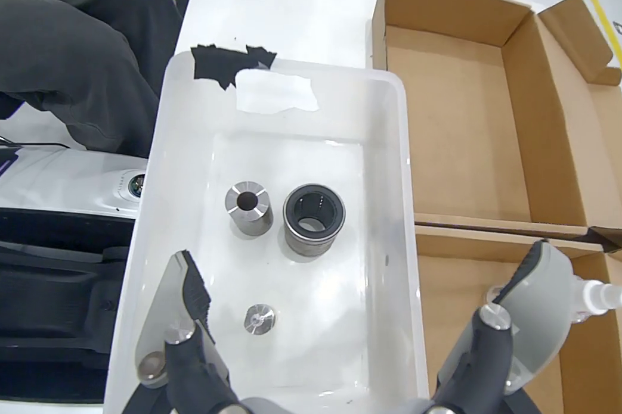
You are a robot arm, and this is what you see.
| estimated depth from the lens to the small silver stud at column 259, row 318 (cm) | 23.8 |
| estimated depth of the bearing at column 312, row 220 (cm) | 30.3 |
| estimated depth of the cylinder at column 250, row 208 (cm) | 26.3 |
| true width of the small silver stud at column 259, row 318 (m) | 0.025 |
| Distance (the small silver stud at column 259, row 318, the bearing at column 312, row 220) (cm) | 11.2 |
